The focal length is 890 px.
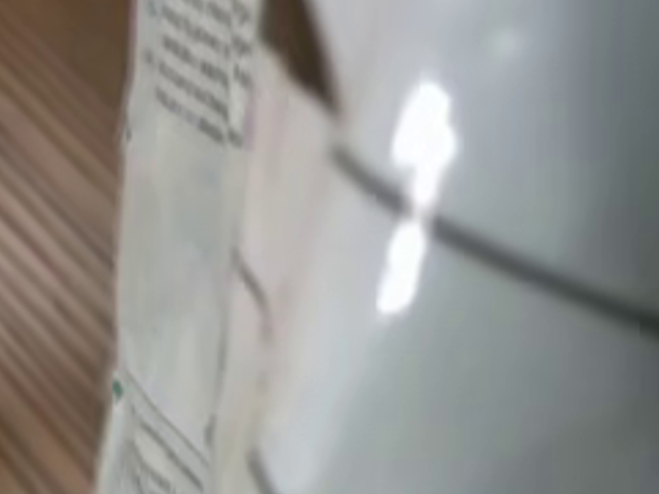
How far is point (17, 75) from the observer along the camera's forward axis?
0.266 meters

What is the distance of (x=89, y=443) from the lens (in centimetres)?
26.3

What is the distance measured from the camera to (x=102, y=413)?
26.0 cm

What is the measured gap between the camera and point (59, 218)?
0.263 metres
